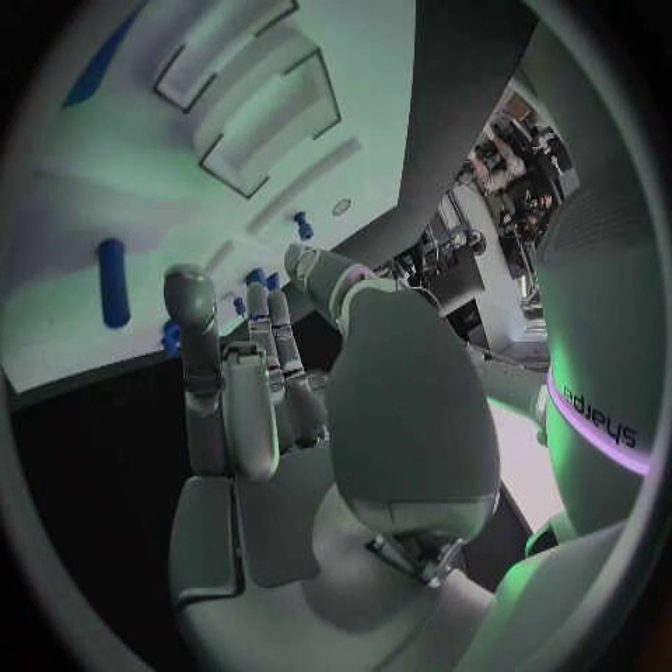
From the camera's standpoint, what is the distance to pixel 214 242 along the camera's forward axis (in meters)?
0.134

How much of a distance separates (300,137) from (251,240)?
9.9cm

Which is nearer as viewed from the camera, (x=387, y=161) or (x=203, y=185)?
(x=203, y=185)

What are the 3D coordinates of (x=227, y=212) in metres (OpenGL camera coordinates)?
(-0.076, 0.072, -0.116)

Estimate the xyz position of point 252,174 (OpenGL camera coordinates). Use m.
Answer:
(-0.044, 0.072, -0.086)

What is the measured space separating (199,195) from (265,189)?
4.8 cm

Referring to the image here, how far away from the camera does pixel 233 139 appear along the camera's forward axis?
63 mm

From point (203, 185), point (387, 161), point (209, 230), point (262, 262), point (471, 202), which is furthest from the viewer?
point (471, 202)

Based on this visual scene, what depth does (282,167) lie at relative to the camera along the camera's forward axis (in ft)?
0.353

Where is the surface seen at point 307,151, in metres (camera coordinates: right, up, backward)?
(-0.017, 0.100, -0.106)

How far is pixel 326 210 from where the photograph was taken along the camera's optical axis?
179 mm

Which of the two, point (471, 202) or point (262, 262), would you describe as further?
point (471, 202)

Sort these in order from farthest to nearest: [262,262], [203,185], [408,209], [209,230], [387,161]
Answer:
[408,209], [262,262], [387,161], [209,230], [203,185]

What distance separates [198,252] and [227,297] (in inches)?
4.15

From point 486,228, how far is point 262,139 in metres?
3.458

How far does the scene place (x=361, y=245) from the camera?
360 millimetres

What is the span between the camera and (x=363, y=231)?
29.9 centimetres

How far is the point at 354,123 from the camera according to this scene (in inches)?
3.98

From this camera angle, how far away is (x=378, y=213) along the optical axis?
0.257m

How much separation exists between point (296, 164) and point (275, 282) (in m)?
0.147

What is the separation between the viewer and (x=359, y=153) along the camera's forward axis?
0.426 ft

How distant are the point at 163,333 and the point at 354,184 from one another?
274 mm
